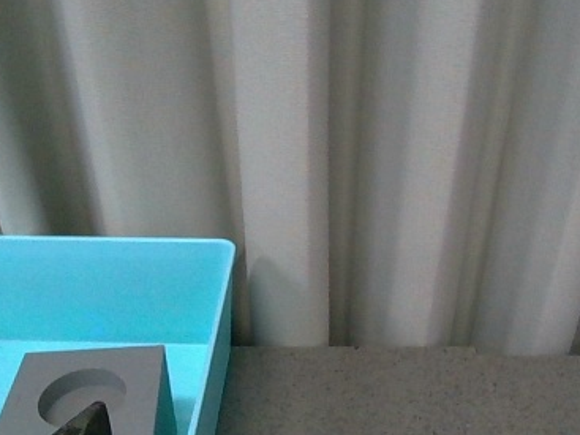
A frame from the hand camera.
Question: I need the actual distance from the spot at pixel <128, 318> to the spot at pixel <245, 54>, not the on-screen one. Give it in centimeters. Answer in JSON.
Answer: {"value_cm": 24.3}

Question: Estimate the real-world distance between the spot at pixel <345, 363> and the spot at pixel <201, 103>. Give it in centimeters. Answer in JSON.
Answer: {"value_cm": 24.2}

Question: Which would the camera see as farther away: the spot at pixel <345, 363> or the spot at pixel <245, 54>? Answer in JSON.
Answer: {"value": "spot at pixel <345, 363>"}

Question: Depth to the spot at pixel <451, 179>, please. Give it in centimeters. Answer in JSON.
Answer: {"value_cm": 47.5}

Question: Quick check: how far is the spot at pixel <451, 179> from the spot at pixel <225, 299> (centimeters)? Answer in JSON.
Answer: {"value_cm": 19.1}

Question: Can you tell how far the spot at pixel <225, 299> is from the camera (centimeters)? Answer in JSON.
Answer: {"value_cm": 43.6}

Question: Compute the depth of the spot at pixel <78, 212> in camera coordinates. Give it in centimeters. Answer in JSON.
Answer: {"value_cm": 54.2}

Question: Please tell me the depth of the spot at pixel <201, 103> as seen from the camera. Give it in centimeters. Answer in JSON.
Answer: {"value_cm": 49.1}

